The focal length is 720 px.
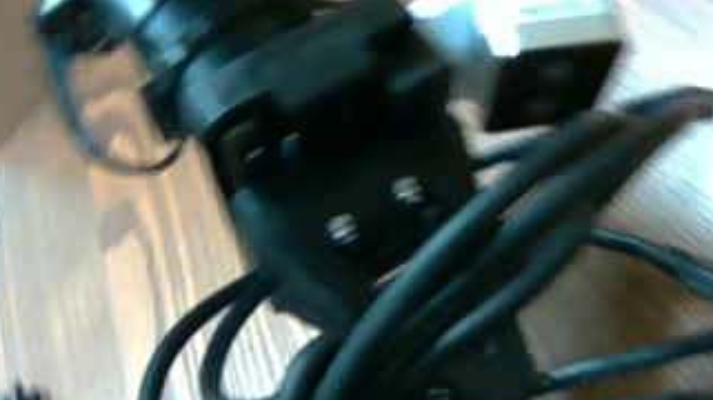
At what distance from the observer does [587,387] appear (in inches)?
10.19

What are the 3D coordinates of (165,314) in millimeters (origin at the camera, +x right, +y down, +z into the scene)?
(-120, 72, 450)

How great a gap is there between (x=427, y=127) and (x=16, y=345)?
1.566 ft

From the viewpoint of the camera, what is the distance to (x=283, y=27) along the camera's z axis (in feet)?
0.70

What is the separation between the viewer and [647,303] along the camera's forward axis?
26.1cm

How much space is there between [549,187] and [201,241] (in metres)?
0.35

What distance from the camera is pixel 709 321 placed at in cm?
24.4

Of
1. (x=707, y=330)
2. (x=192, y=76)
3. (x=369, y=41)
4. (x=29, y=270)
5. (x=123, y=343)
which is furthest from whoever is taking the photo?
(x=29, y=270)

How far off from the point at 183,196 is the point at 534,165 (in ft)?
1.28

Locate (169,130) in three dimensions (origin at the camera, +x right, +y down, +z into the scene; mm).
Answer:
(-57, -21, 226)

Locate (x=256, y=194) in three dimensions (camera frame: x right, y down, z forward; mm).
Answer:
(-26, -1, 189)

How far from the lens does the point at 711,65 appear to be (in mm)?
294

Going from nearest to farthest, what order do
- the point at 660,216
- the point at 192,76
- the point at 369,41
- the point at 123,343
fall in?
the point at 369,41 → the point at 192,76 → the point at 660,216 → the point at 123,343

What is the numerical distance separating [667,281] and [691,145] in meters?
0.06

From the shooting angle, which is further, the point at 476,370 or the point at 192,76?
the point at 192,76

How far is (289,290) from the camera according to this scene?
18.7 cm

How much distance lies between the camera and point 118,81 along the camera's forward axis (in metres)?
0.67

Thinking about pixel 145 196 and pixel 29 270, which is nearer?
pixel 145 196

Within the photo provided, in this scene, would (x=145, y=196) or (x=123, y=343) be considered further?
(x=145, y=196)

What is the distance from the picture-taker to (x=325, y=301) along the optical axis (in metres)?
0.18

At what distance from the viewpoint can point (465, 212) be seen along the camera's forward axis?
0.475 ft

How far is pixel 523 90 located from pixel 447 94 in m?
0.04

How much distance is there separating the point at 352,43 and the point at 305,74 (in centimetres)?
1.4
